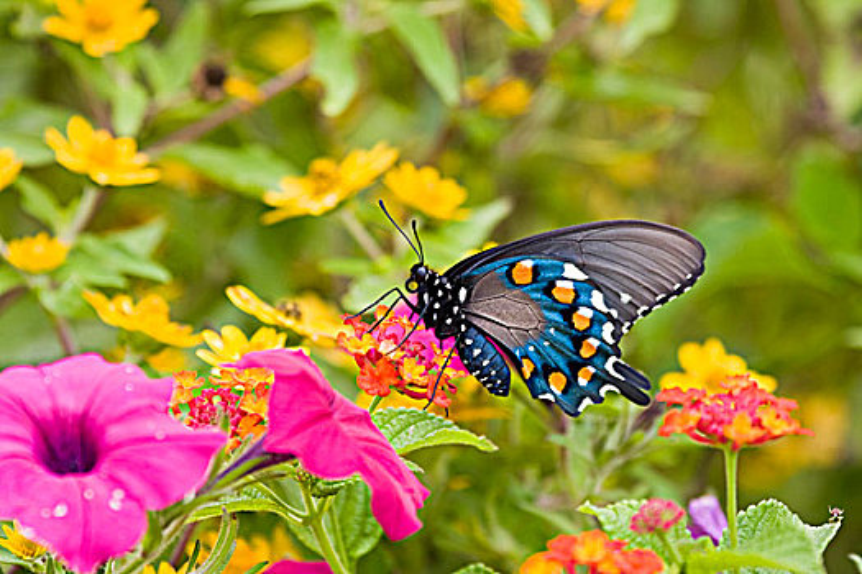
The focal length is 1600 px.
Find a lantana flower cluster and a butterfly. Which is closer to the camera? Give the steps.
Lantana flower cluster: pixel (729, 414), depth: about 27.8 cm
Butterfly: pixel (557, 307), depth: about 35.9 cm
Compare the depths: 27.8 < 35.9
Answer: lantana flower cluster
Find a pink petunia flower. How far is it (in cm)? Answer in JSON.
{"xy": [335, 438], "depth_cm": 27.2}
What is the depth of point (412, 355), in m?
0.302
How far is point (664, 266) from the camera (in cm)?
35.0
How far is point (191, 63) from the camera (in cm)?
45.1
